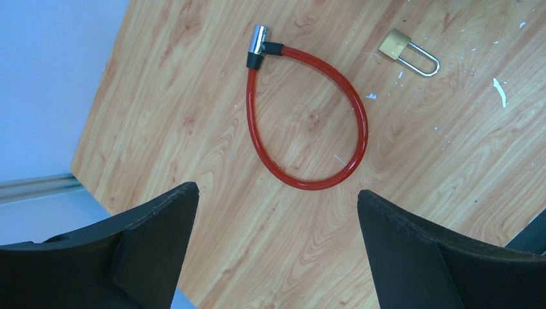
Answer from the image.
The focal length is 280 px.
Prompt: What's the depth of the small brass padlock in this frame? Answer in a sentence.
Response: The depth is 33.2cm.

